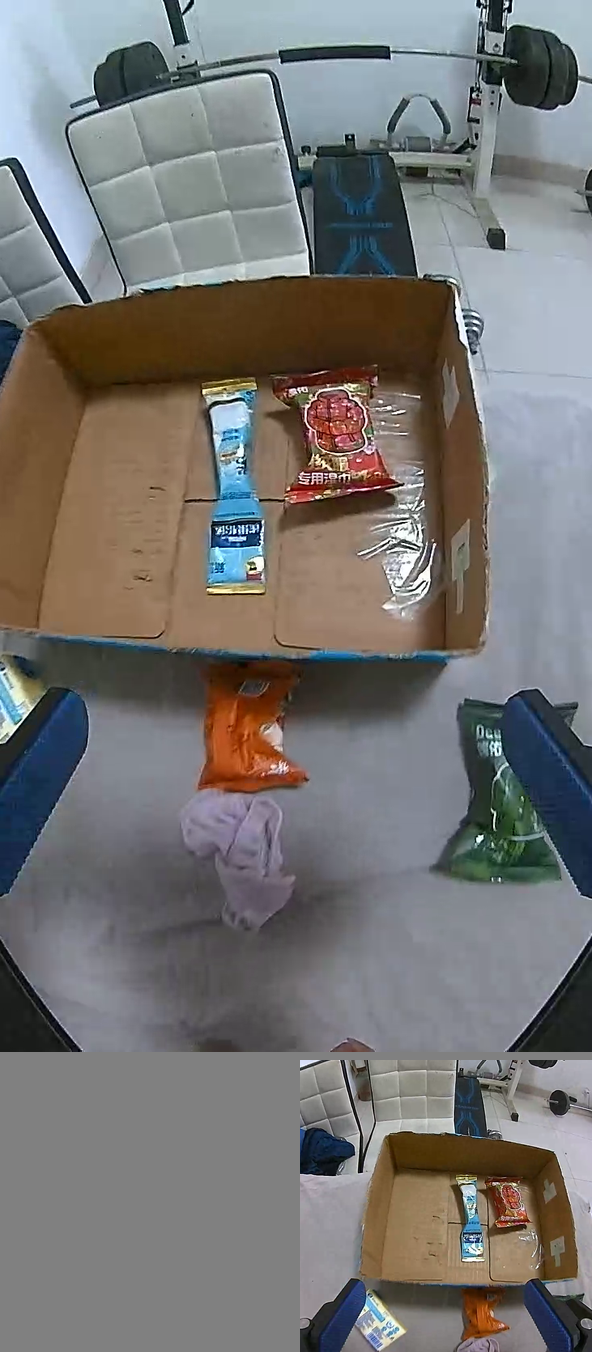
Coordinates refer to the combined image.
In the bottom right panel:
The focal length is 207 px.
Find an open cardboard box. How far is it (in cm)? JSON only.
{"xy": [375, 1208], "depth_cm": 31.8}
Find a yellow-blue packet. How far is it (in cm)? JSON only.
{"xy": [380, 1326], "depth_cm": 28.7}
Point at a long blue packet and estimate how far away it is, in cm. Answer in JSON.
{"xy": [471, 1221], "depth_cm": 38.1}
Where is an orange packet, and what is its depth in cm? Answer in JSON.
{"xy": [481, 1314], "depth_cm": 31.3}
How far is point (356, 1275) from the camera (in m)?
0.350
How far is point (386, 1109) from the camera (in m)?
0.856
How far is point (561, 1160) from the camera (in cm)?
144.7
